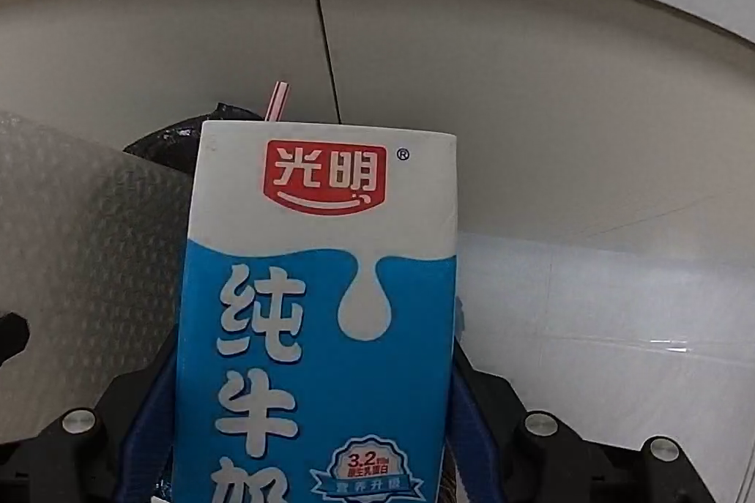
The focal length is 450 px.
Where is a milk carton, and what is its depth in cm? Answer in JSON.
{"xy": [318, 285], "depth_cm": 10.0}
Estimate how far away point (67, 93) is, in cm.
32.7
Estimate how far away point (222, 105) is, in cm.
32.4
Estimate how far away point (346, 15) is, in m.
0.194
